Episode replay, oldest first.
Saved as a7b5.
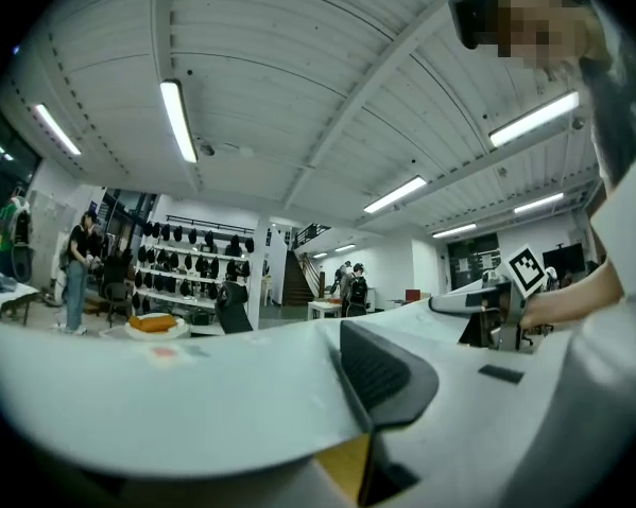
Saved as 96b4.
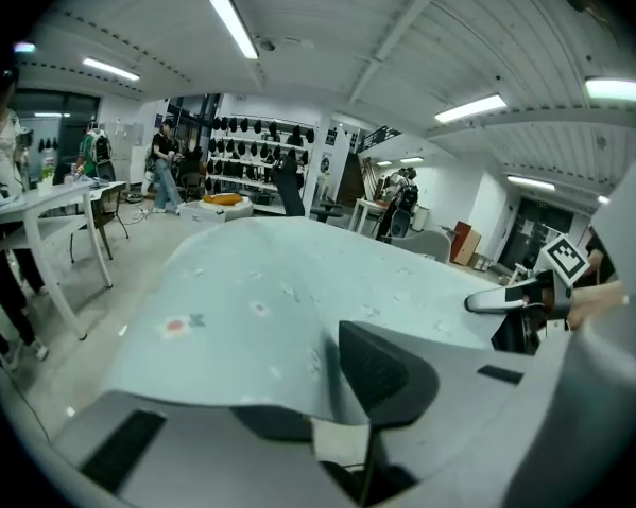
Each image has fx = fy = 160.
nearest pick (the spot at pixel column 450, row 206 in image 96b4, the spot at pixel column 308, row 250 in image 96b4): The spot at pixel column 308, row 250 in image 96b4
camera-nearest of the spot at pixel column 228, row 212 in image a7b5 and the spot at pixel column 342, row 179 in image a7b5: The spot at pixel column 342, row 179 in image a7b5
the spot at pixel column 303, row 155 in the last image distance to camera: 2.60 m
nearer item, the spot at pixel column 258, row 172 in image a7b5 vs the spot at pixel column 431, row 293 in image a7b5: The spot at pixel column 258, row 172 in image a7b5
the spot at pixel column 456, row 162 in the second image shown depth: 3.06 m
